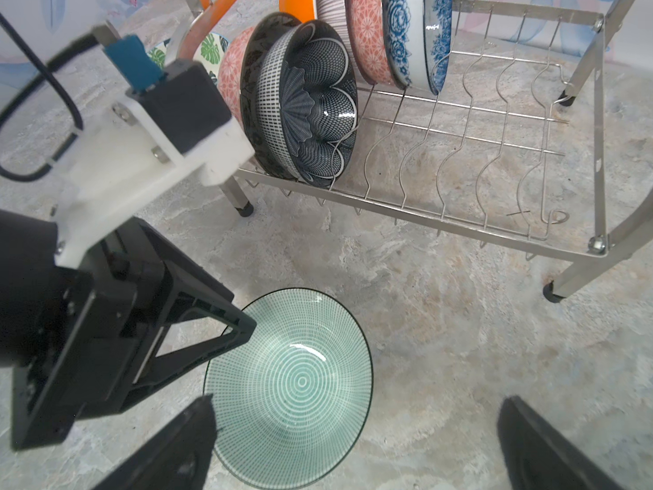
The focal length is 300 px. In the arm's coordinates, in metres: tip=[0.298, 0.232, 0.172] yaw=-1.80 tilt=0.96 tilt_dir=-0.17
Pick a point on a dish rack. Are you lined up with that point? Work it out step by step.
Dish rack: pixel (412, 185)
Going straight down, the gripper lands at: (371, 412)
Error right in the picture ≈ 0.051 m
Error up in the picture ≈ 0.201 m
Picture right, in the arm's axes = (cos(yaw), sin(yaw)) = (cos(-1.80), sin(-1.80)) = (-0.227, -0.974)
Picture up, in the arm's axes = (-sin(yaw), cos(yaw)) = (0.974, -0.227)
Move = error right * picture right + error up * picture up = 0.051 * (-0.227, -0.974) + 0.201 * (0.974, -0.227) = (0.184, -0.095) m
New position = tip + move = (0.298, 0.232) + (0.184, -0.095) = (0.482, 0.137) m
Distance to move = sqrt(0.184^2 + (-0.095)^2) = 0.207 m
Lined up (within 0.02 m)? 0.207 >= 0.02, so no
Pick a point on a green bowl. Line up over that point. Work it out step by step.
Green bowl: pixel (289, 386)
Going straight down, the gripper lands at: (371, 412)
Error right in the picture ≈ -0.066 m
Error up in the picture ≈ 0.019 m
Picture right, in the arm's axes = (cos(yaw), sin(yaw)) = (cos(-1.80), sin(-1.80)) = (-0.227, -0.974)
Picture up, in the arm's axes = (-sin(yaw), cos(yaw)) = (0.974, -0.227)
Move = error right * picture right + error up * picture up = -0.066 * (-0.227, -0.974) + 0.019 * (0.974, -0.227) = (0.033, 0.060) m
New position = tip + move = (0.298, 0.232) + (0.033, 0.060) = (0.331, 0.292) m
Distance to move = sqrt(0.033^2 + 0.060^2) = 0.068 m
Lined up before moving (within 0.02 m)? 0.068 >= 0.02, so no
